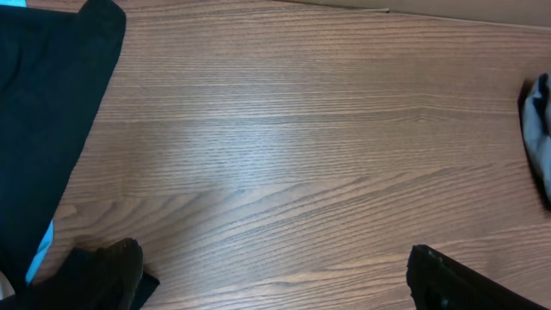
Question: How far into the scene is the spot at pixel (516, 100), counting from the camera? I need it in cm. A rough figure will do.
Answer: Depth: 52 centimetres.

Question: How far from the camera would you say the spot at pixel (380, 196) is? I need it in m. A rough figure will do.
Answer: Maybe 0.42 metres.

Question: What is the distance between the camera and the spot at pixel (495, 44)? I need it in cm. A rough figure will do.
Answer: 51 centimetres.

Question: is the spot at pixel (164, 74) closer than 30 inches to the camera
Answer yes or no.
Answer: Yes.

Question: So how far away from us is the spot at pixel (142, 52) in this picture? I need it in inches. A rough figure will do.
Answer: 13 inches from the camera.

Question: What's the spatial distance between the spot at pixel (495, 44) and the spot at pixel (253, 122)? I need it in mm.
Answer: 488 millimetres

